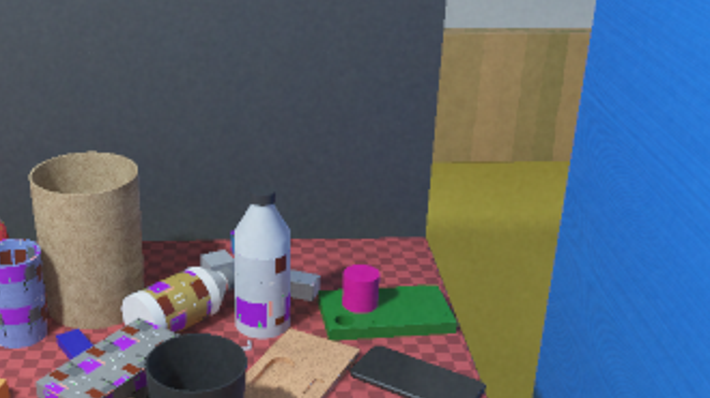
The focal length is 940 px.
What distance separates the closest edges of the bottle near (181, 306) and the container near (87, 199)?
2.0cm.
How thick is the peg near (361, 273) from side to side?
4.4cm.
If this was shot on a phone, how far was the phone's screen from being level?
65 deg.
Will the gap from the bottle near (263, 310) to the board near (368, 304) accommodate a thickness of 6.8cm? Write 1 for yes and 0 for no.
0
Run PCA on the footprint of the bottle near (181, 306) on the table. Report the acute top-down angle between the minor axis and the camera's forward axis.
50 deg.
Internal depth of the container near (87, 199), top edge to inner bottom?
17.7cm.
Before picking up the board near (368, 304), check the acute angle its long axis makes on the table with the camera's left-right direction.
11 deg.
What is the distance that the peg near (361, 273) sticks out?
4.4cm.
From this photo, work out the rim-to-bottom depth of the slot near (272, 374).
0.8cm.
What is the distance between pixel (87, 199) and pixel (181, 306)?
16.7cm.
